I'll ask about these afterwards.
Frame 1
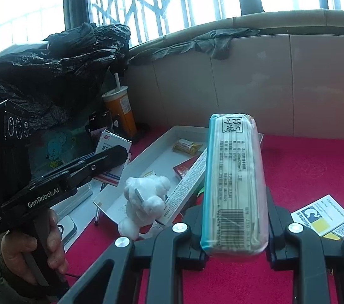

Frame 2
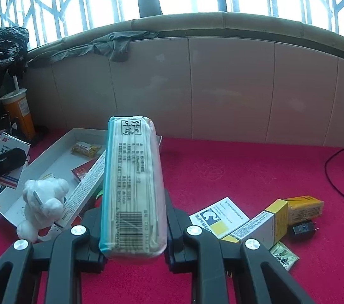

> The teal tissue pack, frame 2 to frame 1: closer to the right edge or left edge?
Right edge.
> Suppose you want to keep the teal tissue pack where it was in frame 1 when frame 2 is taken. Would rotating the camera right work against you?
Yes.
